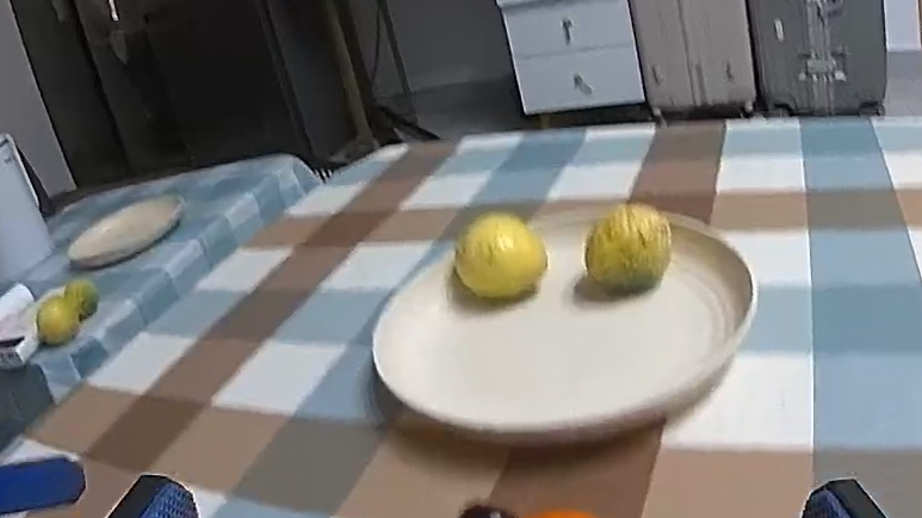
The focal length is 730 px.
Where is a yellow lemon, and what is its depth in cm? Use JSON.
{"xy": [495, 259], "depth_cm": 41.2}
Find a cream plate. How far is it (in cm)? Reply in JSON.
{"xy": [143, 221], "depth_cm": 103.4}
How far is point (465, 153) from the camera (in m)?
0.713
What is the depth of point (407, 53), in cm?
249.3
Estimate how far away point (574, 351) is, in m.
0.380
